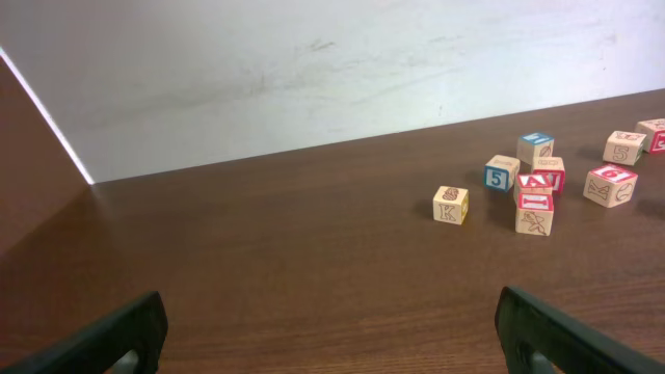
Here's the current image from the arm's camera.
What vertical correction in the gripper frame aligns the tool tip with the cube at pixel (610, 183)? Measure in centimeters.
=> 7.2 centimetres down.
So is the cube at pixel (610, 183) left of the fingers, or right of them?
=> Right.
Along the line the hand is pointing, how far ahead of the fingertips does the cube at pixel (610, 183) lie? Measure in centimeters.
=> Approx. 23.3 centimetres.
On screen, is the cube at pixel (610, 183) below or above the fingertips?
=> Above.
